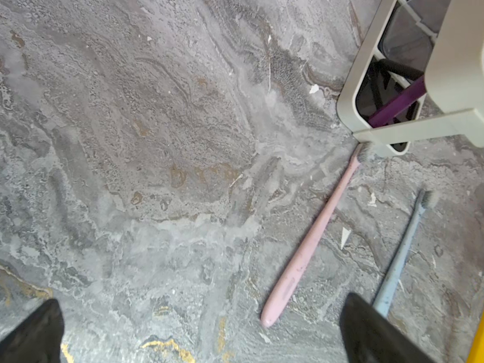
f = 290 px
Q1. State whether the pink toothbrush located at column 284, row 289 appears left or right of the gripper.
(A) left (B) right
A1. (B)

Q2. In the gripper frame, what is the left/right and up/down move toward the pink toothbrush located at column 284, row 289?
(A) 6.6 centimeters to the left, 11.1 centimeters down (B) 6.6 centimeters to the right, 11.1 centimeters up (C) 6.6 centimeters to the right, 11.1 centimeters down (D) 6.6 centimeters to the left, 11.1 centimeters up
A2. (C)

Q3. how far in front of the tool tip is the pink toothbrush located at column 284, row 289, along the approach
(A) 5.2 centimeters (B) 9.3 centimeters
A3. (B)

